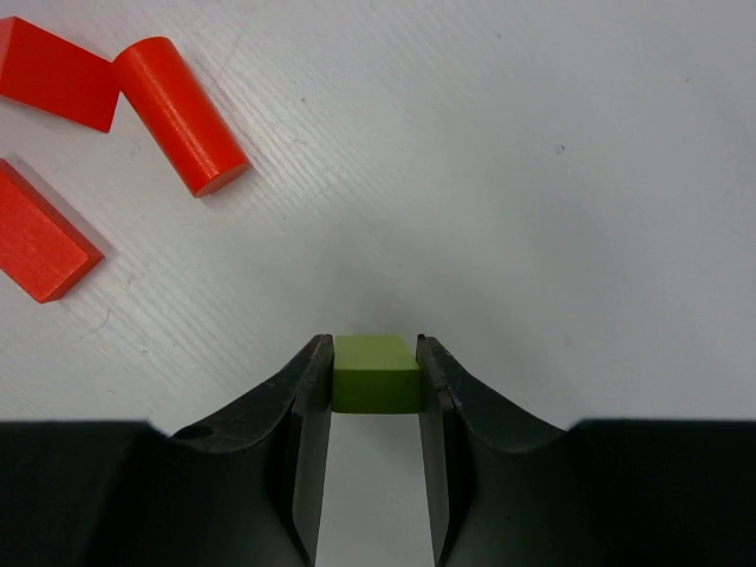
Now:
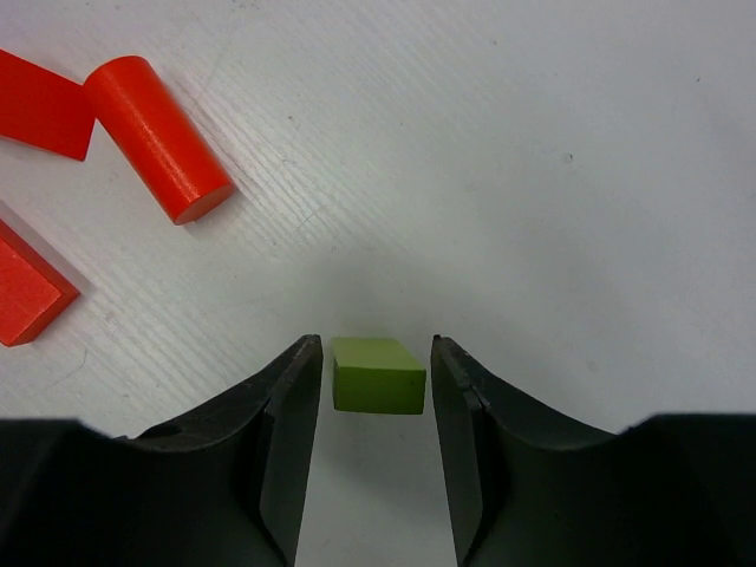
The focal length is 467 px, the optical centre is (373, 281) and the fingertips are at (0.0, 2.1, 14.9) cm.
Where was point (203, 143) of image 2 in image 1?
[222, 122]
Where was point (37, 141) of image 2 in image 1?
[65, 112]
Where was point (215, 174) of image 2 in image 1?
[232, 152]
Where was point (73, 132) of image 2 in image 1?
[100, 106]
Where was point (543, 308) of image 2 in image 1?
[529, 288]
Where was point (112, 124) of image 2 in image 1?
[139, 101]
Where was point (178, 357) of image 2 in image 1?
[193, 318]
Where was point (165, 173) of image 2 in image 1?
[188, 150]
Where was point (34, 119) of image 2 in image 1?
[64, 93]
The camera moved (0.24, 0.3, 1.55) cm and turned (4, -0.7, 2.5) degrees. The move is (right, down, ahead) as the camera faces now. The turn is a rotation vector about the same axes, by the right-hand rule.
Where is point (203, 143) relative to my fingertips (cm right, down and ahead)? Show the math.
Match in image 1: (222, 122)
Lens distortion: small
With the camera's turn undone = (222, 122) rotated by (-4, 0.7, -2.5) degrees = (225, 165)
Shift in x = 225 - 203 = 22 px
Pixels from centre = 225 - 373 = -148 px
Depth = (focal length * move right - pixels from centre * move ahead) / shift = (467 * 0.24 - (-148) * 1.55) / 22 = (112.08 - (-229.4)) / 22 = 341.48 / 22 = 15.5 cm
Right of the camera = (x - centre x) * depth / focal length = (203 - 373) * 15.5 / 467 = -5.6 cm
Down from the camera = (y - centre y) * depth / focal length = (143 - 281) * 15.5 / 467 = -4.6 cm
From the fingertips = (right, down, depth) - fingertips = (-5.6, -4.6, 15.5) - (0.0, 2.1, 14.9) = (-5.6, -6.7, 0.6) cm
Is that point where the fingertips would close? no
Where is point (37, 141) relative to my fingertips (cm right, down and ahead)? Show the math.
Match in image 1: (65, 112)
Lens distortion: small
With the camera's turn undone = (65, 112) rotated by (-4, 0.7, -2.5) degrees = (73, 162)
Shift in x = 73 - 37 = 36 px
Pixels from centre = 73 - 373 = -300 px
Depth = (focal length * move right - pixels from centre * move ahead) / shift = (467 * 0.24 - (-300) * 1.55) / 36 = (112.08 - (-465)) / 36 = 577.08 / 36 = 16.0 cm
Right of the camera: about -11.7 cm
Down from the camera: about -4.9 cm
From the fingertips = (right, down, depth) - fingertips = (-11.7, -4.9, 16.0) - (0.0, 2.1, 14.9) = (-11.7, -7.0, 1.1) cm
Is that point where the fingertips would close? no
